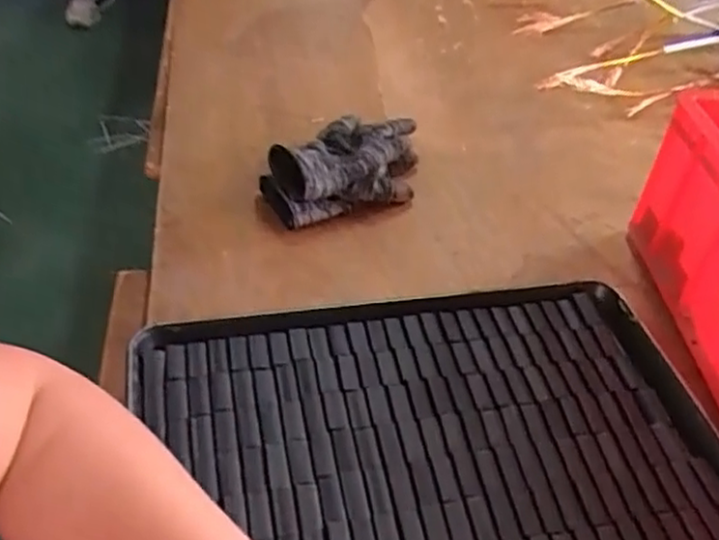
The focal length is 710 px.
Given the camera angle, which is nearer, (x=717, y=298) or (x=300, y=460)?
(x=300, y=460)

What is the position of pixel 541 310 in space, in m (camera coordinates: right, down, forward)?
(0.148, 0.032, 0.571)

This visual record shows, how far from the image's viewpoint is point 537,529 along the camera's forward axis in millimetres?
433

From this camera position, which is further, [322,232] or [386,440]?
[322,232]

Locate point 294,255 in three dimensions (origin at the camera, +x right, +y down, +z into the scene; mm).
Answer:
(-56, -13, 609)

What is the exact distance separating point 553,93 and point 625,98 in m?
0.087

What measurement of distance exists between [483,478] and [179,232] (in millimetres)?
347

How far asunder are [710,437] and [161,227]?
0.474 meters

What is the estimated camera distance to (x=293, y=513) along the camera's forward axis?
1.422 feet

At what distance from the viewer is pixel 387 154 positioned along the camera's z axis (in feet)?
2.226

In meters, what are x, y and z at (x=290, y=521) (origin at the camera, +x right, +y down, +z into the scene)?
(-0.042, 0.153, 0.431)

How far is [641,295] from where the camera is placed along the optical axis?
0.633 meters

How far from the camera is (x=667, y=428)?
499 millimetres

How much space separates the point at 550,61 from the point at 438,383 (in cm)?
70.5

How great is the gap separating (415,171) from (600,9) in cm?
52.9

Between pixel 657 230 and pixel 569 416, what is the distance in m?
0.232

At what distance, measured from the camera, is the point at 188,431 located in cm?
46.8

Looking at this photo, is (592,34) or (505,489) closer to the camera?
(505,489)

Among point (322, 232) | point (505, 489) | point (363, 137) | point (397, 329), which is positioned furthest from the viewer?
point (363, 137)

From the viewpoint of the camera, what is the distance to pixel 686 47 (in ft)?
3.185

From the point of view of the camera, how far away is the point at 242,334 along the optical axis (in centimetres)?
52.9

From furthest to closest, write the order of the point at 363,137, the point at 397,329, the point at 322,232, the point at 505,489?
the point at 363,137 → the point at 322,232 → the point at 397,329 → the point at 505,489

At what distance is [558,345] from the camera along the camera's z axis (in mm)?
550
